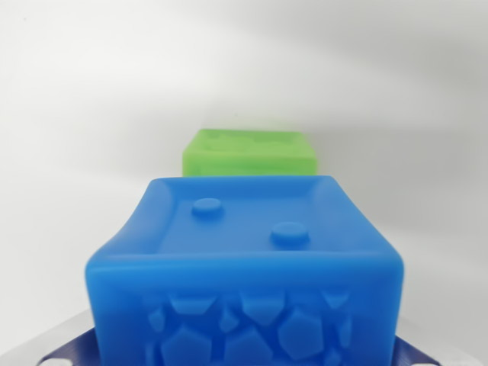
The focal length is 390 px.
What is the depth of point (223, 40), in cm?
19.0
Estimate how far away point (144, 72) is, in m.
0.194
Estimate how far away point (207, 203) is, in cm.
9.0
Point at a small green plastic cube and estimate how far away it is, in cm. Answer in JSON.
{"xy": [217, 152], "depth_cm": 15.5}
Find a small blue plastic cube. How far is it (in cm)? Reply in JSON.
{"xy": [232, 271], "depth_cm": 6.9}
